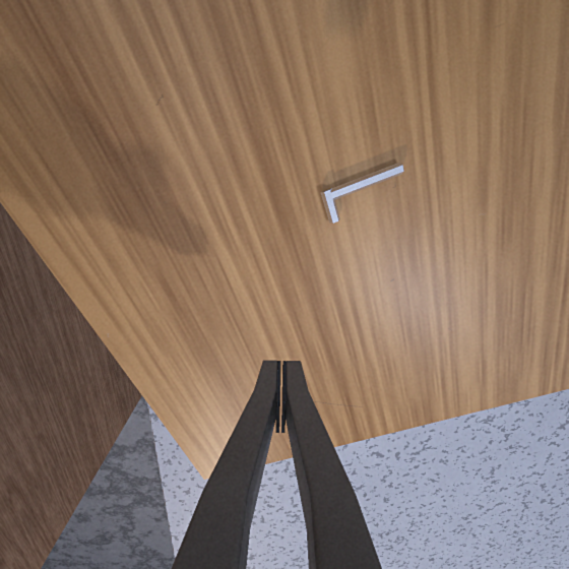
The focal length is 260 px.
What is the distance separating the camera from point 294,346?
212 mm

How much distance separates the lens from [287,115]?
14.8cm

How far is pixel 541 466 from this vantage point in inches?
11.50

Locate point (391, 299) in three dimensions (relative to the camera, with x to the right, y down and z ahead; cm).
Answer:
(8.1, 1.1, 19.8)

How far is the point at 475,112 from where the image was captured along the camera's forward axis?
0.496 feet

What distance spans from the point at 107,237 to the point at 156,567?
7.560ft

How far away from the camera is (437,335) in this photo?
0.213 metres

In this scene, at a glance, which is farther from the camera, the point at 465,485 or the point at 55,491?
the point at 55,491

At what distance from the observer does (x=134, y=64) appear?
13.7cm

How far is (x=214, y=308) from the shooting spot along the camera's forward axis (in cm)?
19.5

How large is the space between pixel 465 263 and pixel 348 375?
0.413ft

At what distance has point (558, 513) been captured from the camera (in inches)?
13.09

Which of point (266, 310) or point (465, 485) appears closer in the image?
point (266, 310)

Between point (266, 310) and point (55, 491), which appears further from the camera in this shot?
point (55, 491)

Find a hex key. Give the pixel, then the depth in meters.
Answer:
(356, 187), 0.159 meters

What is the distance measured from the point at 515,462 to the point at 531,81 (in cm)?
35.9

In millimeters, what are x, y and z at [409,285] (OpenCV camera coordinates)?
(93, 0, 194)

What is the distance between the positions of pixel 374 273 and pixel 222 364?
0.461ft
